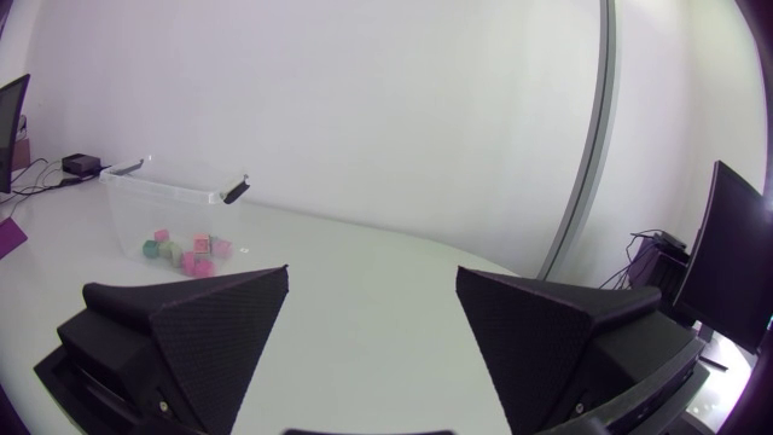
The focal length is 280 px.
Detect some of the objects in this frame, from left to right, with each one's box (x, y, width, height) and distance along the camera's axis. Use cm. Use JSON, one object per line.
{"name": "clear plastic bin", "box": [100, 156, 149, 122], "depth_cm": 35.8}
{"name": "pink cube", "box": [182, 251, 14, 25], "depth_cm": 39.8}
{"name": "pink cube", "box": [193, 234, 17, 20], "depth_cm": 38.8}
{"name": "pink cube", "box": [194, 259, 21, 19], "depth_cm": 40.9}
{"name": "pink cube", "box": [211, 239, 21, 20], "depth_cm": 42.1}

